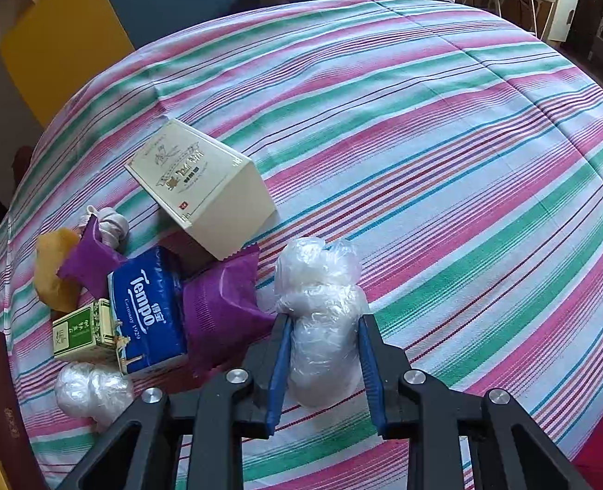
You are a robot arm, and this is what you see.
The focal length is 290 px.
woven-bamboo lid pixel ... Not in this picture.
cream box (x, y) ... <201, 187>
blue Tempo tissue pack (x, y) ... <150, 308>
